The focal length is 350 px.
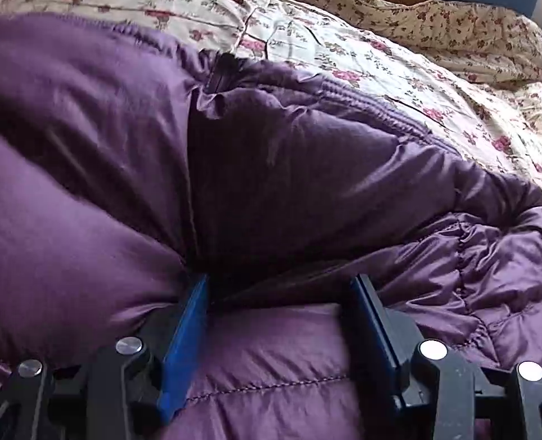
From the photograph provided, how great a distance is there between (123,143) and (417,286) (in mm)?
117

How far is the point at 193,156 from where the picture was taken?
11.8 centimetres

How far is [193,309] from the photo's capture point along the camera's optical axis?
0.308ft

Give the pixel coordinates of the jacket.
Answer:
(25, 189)

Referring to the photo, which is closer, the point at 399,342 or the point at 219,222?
the point at 399,342

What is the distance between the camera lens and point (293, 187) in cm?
11.9

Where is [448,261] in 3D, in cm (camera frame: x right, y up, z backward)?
(7.3, -1.8, -12.8)

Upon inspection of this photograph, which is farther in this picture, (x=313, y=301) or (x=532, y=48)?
(x=532, y=48)

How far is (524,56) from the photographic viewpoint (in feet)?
2.480

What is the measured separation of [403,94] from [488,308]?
0.862 feet

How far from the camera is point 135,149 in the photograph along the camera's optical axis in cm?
10.6

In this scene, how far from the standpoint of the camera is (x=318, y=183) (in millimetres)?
121

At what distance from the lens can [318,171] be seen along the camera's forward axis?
12.1 cm

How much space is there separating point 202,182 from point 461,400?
0.101m

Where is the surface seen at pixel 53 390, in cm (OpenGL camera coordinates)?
(-4.9, -3.9, -6.0)

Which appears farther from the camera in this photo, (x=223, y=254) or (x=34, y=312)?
(x=223, y=254)

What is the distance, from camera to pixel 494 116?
0.348 m

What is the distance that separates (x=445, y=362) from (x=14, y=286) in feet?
0.355
